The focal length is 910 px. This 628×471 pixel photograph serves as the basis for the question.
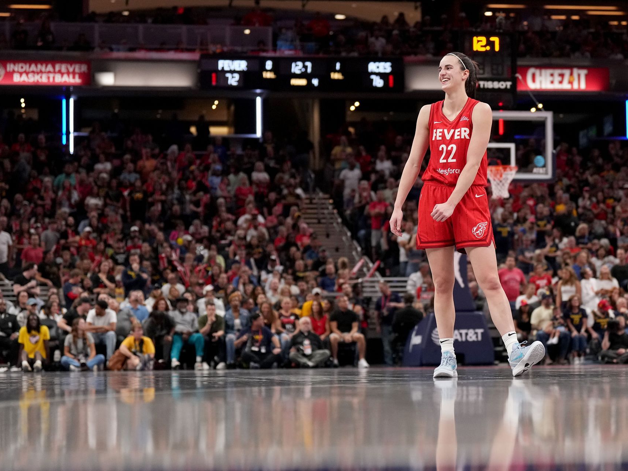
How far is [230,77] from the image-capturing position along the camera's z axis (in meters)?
22.6

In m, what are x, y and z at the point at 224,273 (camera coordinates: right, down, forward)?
(-1.55, 0.67, 15.85)

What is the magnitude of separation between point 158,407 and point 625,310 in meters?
12.1

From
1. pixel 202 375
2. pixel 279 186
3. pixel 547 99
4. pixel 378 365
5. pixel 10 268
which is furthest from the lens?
pixel 547 99

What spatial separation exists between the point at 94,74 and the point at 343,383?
20.2 meters

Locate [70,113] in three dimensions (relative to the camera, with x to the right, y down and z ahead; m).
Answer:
(-7.03, -3.51, 26.38)

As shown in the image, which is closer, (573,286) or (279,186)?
(573,286)

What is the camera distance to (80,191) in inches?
796

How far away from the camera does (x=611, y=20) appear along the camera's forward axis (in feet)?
95.1

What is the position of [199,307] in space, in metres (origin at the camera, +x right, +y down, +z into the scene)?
(-1.86, 1.16, 14.73)

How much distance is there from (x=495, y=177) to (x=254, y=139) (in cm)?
1389

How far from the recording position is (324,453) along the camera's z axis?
2.29 meters

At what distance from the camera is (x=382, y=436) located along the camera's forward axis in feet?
8.39

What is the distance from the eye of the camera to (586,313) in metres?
14.4

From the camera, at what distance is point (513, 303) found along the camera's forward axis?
50.3ft

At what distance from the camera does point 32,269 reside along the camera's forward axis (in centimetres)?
1639

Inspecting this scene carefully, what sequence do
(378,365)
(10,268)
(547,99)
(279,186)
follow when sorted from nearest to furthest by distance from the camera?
1. (378,365)
2. (10,268)
3. (279,186)
4. (547,99)

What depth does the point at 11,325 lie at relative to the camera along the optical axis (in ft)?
45.9

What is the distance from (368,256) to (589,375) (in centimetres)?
1364

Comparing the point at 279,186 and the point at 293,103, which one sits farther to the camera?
the point at 293,103

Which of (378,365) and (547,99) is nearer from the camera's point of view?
(378,365)

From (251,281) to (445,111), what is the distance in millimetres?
10480

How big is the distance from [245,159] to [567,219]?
339 inches
